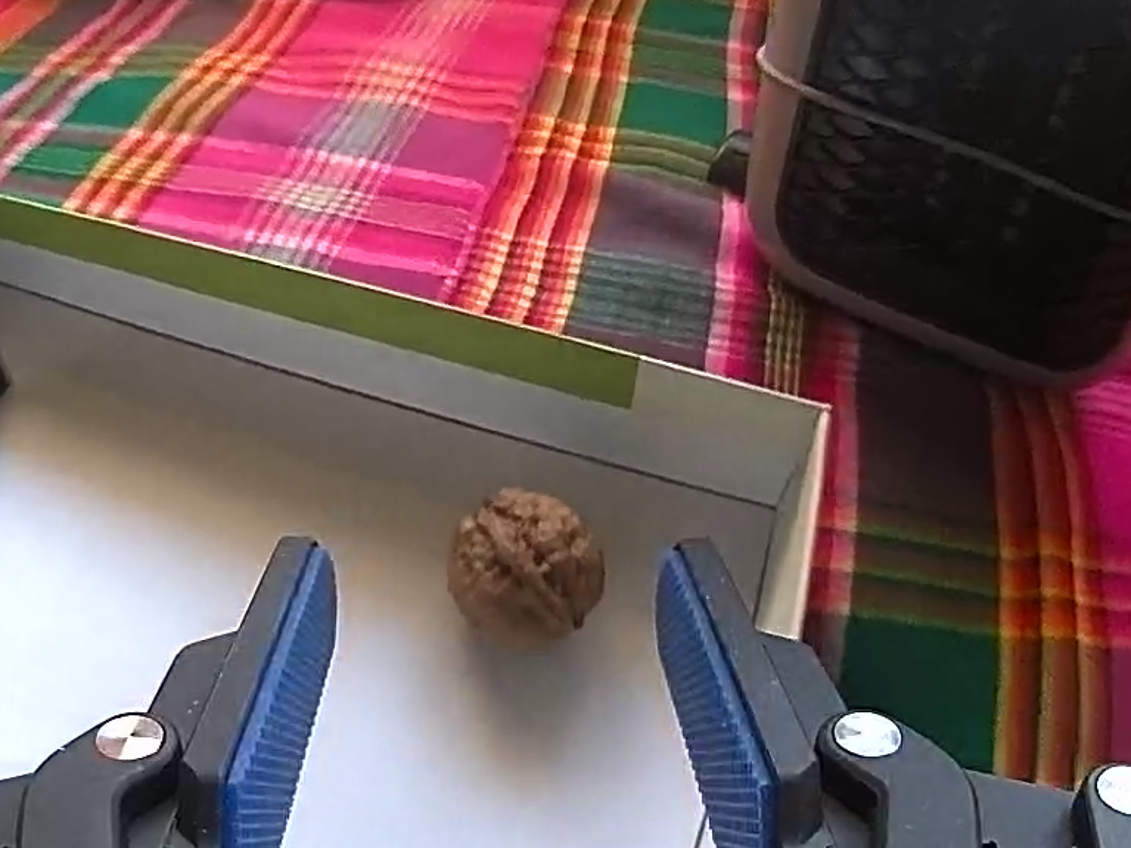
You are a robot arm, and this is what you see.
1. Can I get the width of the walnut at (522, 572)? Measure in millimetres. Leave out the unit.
27
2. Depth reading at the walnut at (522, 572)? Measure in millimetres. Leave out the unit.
152
